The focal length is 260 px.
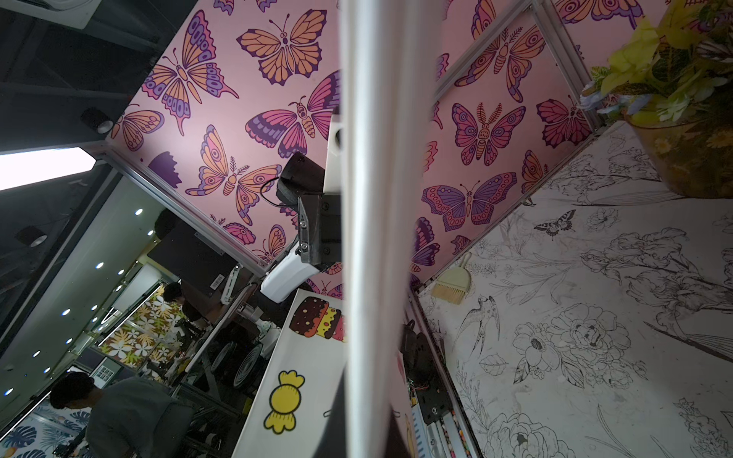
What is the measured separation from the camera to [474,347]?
58.1 cm

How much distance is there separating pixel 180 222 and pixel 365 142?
101.1 cm

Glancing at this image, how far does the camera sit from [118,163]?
691mm

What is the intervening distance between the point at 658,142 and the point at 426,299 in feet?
1.90

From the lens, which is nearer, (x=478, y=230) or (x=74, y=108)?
(x=478, y=230)

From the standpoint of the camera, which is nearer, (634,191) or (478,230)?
(634,191)

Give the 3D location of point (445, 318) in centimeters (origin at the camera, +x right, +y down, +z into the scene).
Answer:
(23.0, 23.5, 69.5)

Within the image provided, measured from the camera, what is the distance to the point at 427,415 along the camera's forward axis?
0.56 m

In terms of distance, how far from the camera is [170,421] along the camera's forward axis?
6.803ft

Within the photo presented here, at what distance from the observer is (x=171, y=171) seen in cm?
73.0

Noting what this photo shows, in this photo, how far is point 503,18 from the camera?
632mm

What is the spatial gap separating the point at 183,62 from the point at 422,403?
0.96m

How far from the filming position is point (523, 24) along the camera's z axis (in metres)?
0.66

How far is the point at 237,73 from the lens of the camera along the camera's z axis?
661mm

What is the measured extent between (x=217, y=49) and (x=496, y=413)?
3.170 ft

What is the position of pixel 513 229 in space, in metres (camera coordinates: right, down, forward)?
(0.422, 0.011, 0.707)

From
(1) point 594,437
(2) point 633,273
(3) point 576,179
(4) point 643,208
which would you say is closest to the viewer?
(1) point 594,437

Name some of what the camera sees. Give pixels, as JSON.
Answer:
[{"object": "paper bag", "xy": [313, 374]}]
